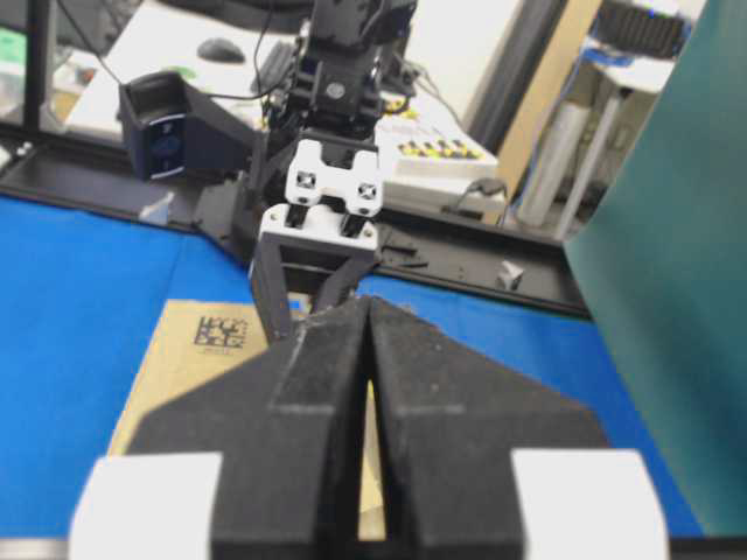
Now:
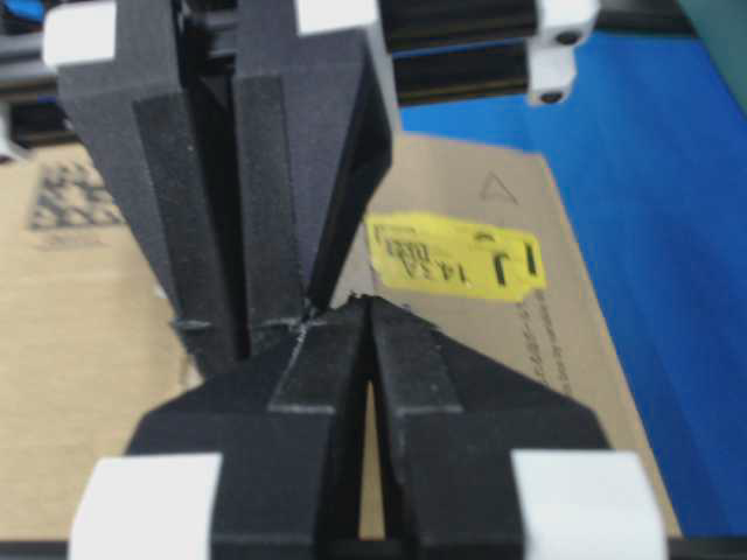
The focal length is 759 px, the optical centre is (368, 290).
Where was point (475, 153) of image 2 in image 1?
hidden
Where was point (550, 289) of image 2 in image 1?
hidden
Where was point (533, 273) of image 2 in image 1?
hidden
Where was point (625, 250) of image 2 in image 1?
hidden
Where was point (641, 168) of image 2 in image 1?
hidden
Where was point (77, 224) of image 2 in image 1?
[217, 344]
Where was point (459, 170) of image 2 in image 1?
hidden
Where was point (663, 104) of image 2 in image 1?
[563, 360]
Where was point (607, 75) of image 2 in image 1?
[528, 336]
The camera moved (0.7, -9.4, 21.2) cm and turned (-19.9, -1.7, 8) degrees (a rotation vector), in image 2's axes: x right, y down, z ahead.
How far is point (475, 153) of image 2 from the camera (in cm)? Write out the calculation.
In image 1: hidden, so can't triangulate
Estimated depth ≈ 28.4 cm
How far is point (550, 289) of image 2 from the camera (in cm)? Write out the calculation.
In image 1: hidden, so can't triangulate
Estimated depth ≈ 24.4 cm
